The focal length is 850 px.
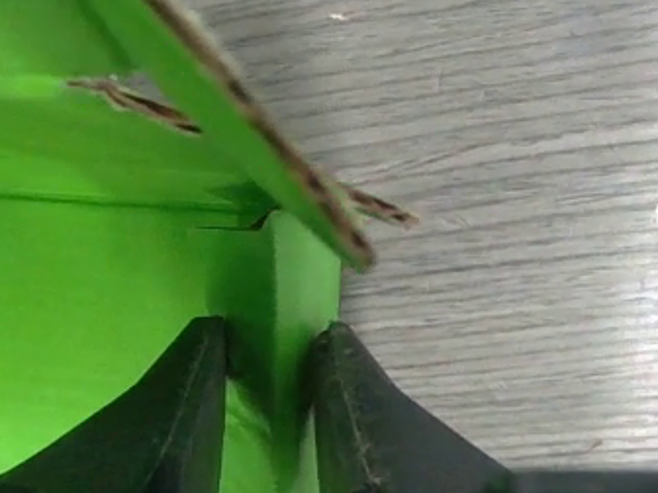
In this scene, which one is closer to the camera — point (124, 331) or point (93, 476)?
point (93, 476)

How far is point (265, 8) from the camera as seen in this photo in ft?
0.51

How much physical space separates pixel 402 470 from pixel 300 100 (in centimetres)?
8.9

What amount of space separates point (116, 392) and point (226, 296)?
0.122 feet

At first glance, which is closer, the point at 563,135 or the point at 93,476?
the point at 93,476

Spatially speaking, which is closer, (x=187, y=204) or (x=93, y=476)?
(x=93, y=476)

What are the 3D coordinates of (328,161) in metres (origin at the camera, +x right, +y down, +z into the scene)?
(0.000, -0.016, 0.157)

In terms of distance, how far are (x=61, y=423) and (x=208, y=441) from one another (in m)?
0.07

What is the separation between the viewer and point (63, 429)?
165 millimetres

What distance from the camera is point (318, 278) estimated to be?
0.15 metres

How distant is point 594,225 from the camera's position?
152 mm

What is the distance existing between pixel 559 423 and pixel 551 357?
0.49 inches

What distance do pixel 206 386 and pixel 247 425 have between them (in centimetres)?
3.0

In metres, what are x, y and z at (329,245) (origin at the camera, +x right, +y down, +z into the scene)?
(0.000, 0.000, 0.136)

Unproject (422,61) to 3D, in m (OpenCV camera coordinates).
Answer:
(0.016, -0.033, 0.153)

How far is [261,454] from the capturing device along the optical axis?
0.14 metres

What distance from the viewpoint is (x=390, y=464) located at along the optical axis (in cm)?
8.4

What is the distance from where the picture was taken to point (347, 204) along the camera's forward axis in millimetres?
152

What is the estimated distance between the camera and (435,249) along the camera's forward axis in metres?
0.16

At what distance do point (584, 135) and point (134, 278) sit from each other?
0.280 feet

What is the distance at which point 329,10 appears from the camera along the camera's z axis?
0.15 metres
